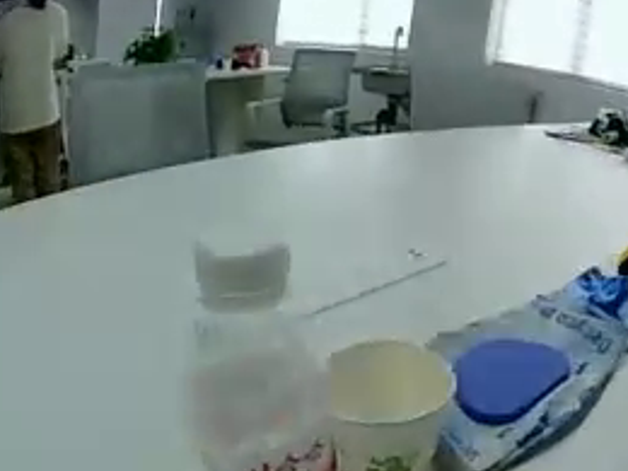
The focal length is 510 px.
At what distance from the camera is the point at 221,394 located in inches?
6.59

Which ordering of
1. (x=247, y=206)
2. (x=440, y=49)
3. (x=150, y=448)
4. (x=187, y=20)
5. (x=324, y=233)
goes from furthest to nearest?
(x=187, y=20) → (x=440, y=49) → (x=247, y=206) → (x=324, y=233) → (x=150, y=448)

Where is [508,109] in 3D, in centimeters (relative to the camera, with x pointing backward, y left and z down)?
(-272.2, -107.6, -74.6)

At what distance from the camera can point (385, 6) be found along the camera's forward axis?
347.3cm

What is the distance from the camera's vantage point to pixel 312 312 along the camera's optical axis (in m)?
0.466

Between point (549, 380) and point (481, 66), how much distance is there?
2.829 m

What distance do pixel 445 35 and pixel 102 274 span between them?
2.945 meters

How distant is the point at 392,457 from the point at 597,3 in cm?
274.8

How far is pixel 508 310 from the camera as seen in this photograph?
42.9 cm

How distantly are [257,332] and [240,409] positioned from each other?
0.027 m

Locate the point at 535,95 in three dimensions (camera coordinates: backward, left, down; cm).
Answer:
(-256.3, -117.3, -80.8)

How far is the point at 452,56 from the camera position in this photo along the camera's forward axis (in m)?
2.975

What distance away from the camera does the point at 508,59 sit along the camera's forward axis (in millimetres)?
2704

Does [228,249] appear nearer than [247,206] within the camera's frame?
Yes

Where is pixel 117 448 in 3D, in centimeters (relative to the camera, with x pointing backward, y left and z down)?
(-31.1, 14.6, 13.4)

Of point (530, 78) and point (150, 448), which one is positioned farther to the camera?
point (530, 78)

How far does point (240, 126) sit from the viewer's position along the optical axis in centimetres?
345.5

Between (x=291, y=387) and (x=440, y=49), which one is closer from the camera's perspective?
(x=291, y=387)

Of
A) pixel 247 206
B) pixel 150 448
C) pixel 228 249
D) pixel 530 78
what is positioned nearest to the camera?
pixel 228 249

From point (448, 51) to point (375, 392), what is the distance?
3088 millimetres

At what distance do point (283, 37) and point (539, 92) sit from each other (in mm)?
2712

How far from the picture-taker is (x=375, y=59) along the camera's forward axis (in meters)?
3.557

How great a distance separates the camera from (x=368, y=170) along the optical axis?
93.8 centimetres
